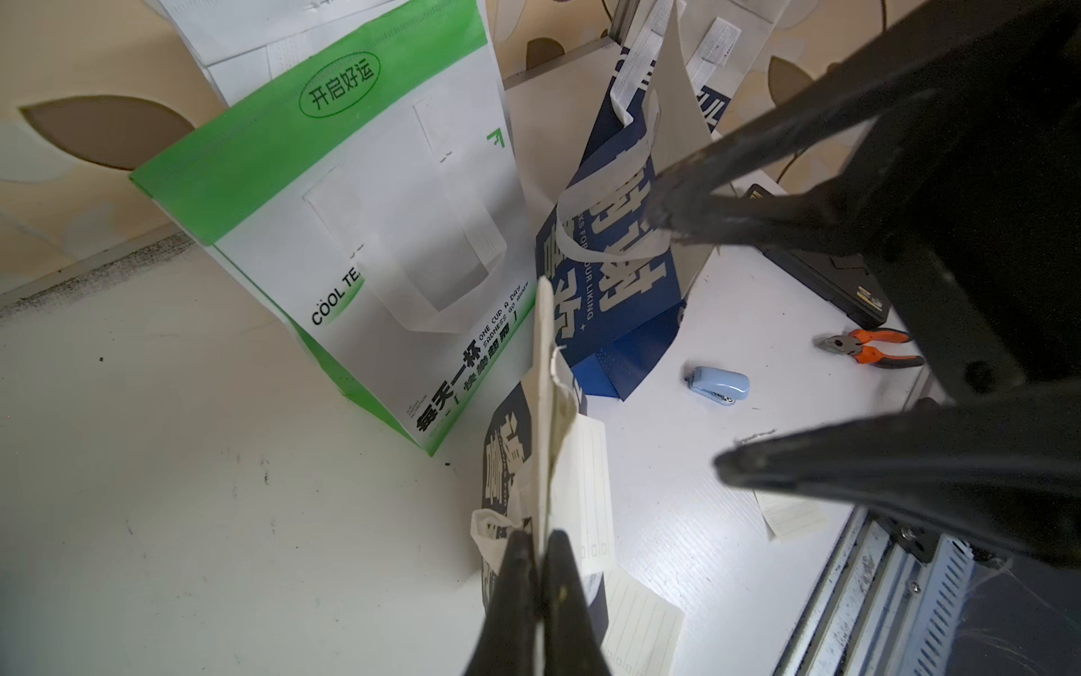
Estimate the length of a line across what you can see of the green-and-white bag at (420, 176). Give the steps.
Actual size ≈ 19.4 cm
Edge pixels: (280, 316), (500, 98)
Size in the image = √((500 - 280)² + (316 - 98)²) = 310 px
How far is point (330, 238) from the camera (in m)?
0.199
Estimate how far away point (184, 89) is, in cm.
35.6
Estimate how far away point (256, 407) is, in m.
0.351
